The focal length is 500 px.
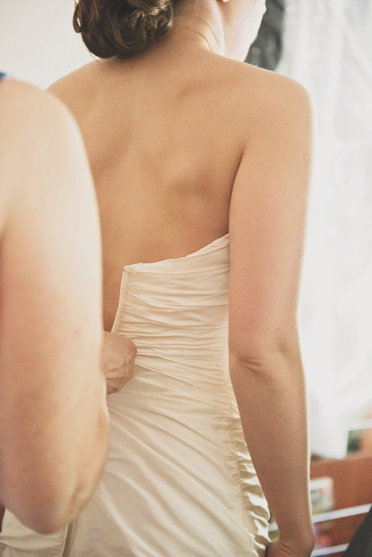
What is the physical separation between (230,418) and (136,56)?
0.61 m

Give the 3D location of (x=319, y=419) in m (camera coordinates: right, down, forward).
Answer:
(0.46, 0.49, 1.73)

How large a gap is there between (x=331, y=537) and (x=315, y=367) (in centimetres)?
68

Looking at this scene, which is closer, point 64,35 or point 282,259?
point 282,259

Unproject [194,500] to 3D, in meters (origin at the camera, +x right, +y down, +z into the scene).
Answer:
(0.01, 0.35, 0.79)

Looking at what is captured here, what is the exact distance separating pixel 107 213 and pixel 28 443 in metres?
0.49

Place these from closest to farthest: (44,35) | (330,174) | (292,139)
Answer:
(292,139)
(44,35)
(330,174)

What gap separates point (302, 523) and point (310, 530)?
28 millimetres

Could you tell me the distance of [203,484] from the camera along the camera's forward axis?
80cm

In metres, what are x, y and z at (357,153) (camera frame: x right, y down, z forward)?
(0.60, -0.44, 1.76)

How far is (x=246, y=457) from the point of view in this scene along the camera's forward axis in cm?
86

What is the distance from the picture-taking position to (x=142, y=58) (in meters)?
0.79

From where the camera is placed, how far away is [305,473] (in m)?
0.79

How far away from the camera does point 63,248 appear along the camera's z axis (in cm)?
33

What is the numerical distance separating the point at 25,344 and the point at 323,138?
156 cm

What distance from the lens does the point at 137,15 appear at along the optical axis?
745 millimetres

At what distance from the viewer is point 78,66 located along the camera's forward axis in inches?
59.1

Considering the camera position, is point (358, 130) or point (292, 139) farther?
point (358, 130)

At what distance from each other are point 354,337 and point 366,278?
217 millimetres

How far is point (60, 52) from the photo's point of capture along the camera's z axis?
1.48 m

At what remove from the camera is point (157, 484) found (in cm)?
77

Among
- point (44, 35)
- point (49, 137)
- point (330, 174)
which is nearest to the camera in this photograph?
point (49, 137)

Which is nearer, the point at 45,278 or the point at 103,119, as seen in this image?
the point at 45,278
